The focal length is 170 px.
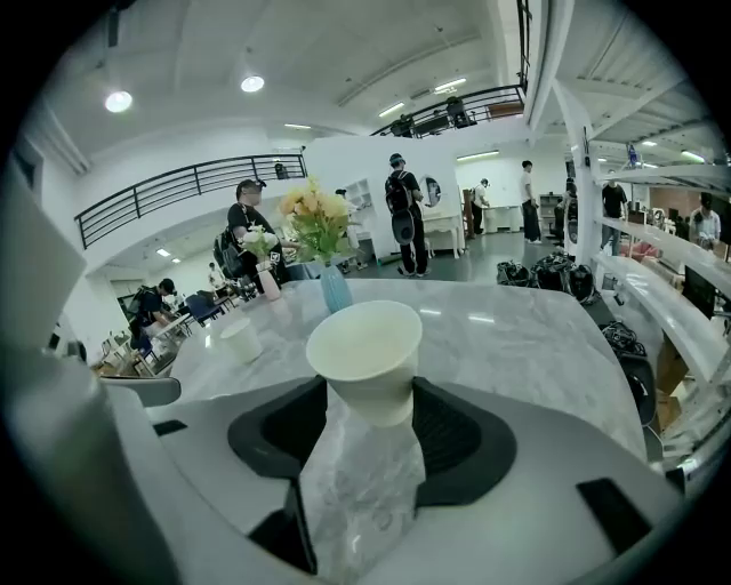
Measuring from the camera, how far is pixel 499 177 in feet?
10.481

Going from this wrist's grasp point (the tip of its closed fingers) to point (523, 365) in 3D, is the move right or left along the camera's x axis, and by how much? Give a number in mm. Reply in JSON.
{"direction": "right", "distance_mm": 195}

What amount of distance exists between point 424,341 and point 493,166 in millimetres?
5316

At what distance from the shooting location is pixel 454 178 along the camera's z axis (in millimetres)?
2632

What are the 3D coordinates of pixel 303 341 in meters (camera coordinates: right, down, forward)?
(-0.138, 0.096, 0.338)

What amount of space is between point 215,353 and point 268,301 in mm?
328

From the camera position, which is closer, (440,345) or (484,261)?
(440,345)

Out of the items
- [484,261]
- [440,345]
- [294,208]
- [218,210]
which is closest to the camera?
[440,345]

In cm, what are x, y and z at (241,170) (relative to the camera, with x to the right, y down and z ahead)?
(-313.4, -304.1, 308.9)

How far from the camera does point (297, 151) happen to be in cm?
401.5

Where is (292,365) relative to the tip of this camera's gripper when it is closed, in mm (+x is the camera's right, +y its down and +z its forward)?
(-128, 70, 169)

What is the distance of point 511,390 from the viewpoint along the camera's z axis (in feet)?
0.465

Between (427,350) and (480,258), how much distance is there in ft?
9.863

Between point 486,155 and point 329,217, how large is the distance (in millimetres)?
5293

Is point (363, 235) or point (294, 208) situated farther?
point (363, 235)

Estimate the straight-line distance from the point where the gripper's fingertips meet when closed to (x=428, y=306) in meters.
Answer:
0.268

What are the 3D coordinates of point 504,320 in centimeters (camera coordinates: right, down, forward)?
(21.9, 4.2, 23.8)

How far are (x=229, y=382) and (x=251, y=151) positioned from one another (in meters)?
5.537

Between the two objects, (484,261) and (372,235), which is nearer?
(484,261)

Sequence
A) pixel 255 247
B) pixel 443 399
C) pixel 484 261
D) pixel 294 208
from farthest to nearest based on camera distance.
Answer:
pixel 484 261, pixel 255 247, pixel 294 208, pixel 443 399

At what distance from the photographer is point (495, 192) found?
342.5cm

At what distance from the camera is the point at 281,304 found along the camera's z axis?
58.8 cm

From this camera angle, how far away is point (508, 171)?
2.998 meters

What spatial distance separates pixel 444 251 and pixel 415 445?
11.340ft

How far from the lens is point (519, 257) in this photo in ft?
7.338

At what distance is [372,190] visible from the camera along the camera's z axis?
11.007 feet

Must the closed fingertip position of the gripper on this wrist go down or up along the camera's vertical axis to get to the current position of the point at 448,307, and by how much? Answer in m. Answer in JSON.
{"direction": "up", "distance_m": 0.028}
